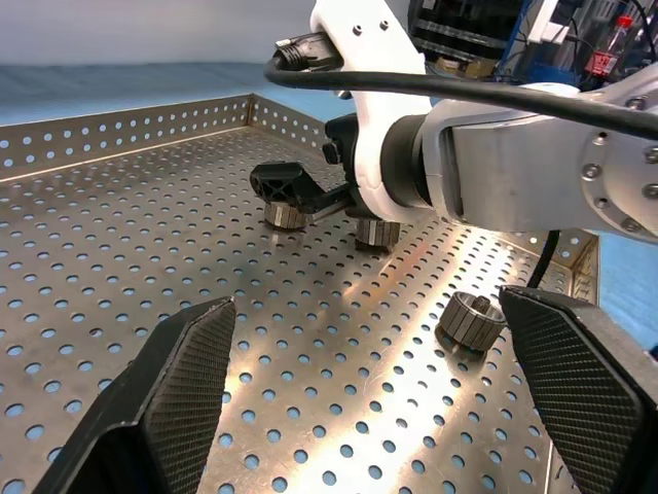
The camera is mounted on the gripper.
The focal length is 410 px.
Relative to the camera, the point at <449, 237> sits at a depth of 14 in.
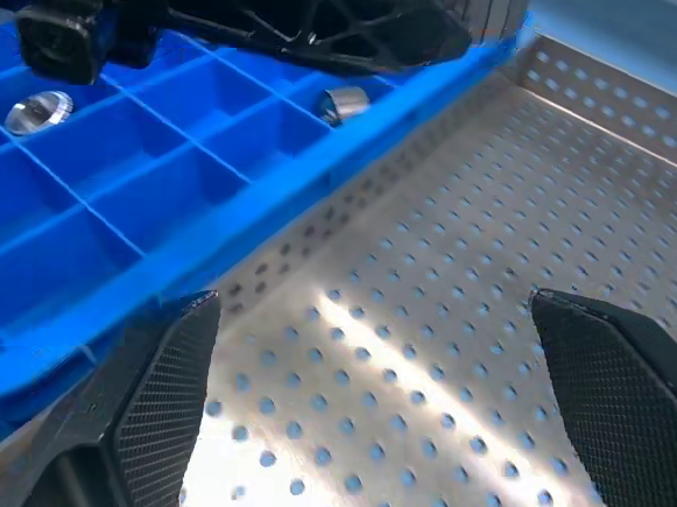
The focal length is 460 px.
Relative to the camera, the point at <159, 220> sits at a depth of 9 in.
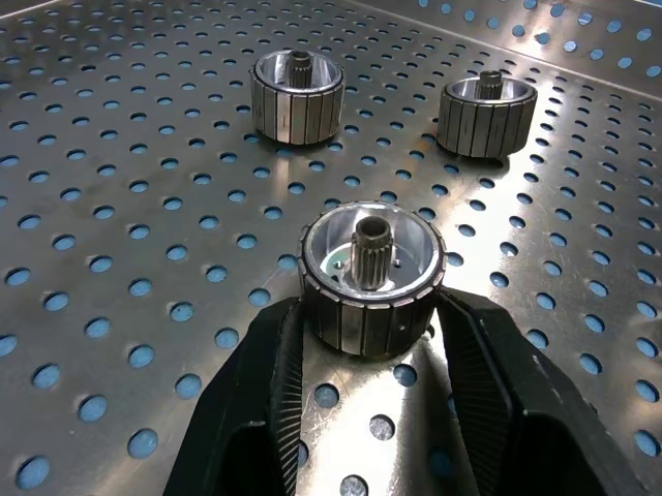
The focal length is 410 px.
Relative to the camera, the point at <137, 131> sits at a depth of 7 in.
